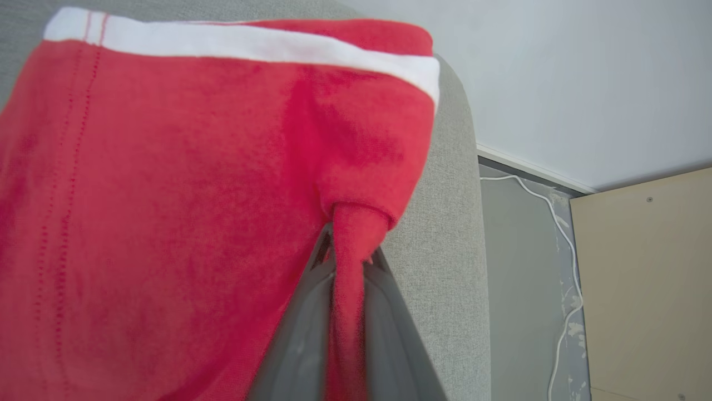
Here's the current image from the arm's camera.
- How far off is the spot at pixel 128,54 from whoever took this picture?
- 0.141 metres
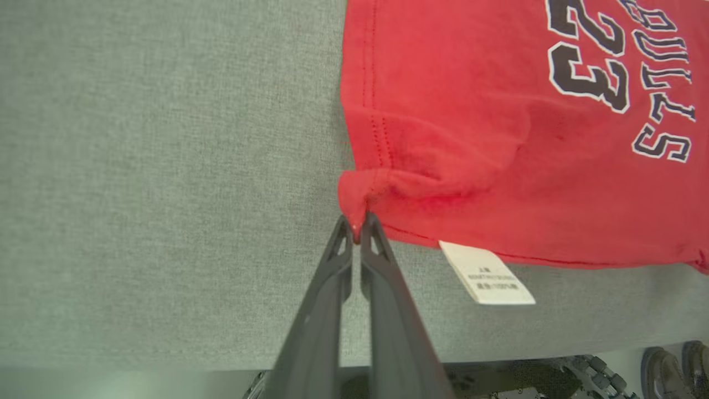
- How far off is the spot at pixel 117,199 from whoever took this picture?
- 0.123 metres
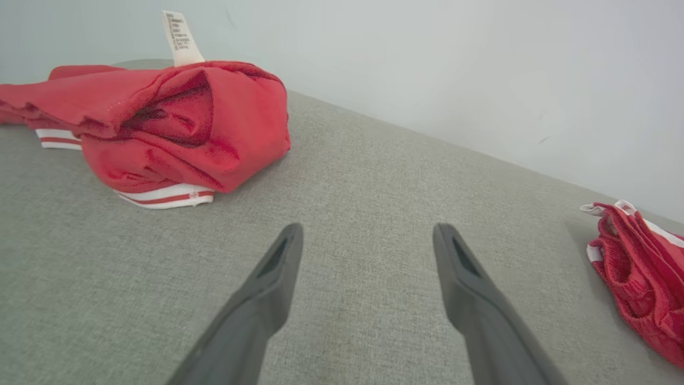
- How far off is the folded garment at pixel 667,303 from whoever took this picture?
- 0.214 metres
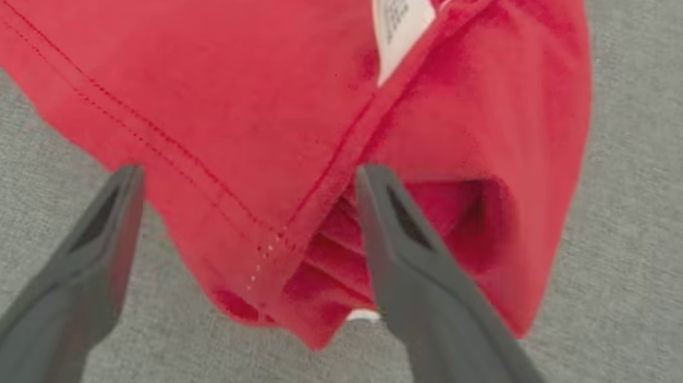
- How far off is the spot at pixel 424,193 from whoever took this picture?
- 0.122 metres
